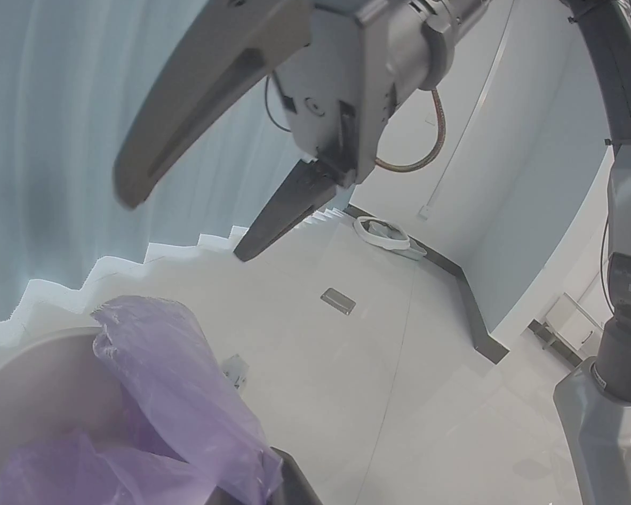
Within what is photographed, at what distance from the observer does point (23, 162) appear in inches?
13.16

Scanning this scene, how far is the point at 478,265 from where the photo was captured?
1.796 meters

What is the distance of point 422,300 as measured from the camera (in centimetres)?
134.4

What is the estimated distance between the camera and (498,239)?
5.398 feet

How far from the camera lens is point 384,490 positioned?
0.407m

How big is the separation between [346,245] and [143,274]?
43.74 inches

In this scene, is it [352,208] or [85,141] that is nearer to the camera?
[85,141]

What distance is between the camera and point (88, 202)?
476 millimetres

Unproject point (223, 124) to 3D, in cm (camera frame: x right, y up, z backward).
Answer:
(-25.3, 38.5, -76.6)

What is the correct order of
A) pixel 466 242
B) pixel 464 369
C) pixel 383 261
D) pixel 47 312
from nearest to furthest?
pixel 47 312 → pixel 464 369 → pixel 383 261 → pixel 466 242

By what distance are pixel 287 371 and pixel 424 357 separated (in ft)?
1.786

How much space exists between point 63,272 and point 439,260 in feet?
7.448

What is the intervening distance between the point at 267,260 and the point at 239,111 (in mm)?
524

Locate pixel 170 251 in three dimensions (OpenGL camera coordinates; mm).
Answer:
(-463, 17, -818)

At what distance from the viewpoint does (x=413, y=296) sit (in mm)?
1330

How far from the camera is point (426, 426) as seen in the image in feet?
2.004

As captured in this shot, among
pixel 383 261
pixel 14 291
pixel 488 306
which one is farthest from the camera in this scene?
pixel 383 261

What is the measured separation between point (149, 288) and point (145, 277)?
57mm

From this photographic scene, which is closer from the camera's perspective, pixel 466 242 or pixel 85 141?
pixel 85 141

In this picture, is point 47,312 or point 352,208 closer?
point 47,312

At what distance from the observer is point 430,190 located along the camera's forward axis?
2058mm

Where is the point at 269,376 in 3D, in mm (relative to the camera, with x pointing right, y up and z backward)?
(-97, -270, -559)

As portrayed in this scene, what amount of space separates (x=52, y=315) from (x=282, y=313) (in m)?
0.608
